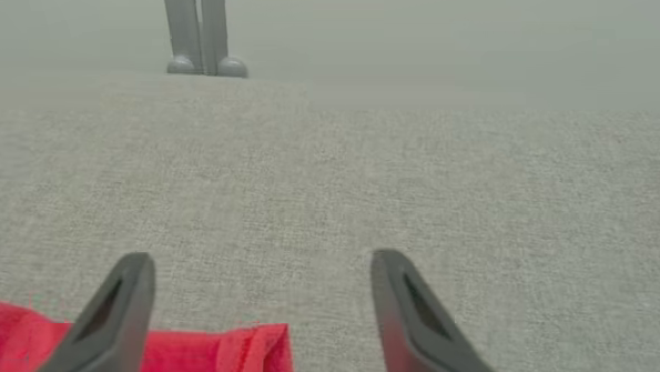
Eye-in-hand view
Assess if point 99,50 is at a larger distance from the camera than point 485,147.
yes

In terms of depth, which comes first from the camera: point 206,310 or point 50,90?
Weighing point 206,310 against point 50,90 for camera distance, the nearer is point 206,310.

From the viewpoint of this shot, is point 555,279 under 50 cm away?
yes

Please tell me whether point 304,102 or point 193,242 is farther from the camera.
Comparing point 193,242 and point 304,102, the more distant object is point 304,102.

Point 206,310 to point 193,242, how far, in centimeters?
distance from point 206,310 to point 193,242 is roughly 4.3 cm

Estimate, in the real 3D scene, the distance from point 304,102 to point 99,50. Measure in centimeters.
The 3D distance between point 304,102 and point 99,50 comes to 45.2 cm.

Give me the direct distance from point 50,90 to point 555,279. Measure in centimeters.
The direct distance between point 50,90 and point 555,279 works out to 35.2 cm.

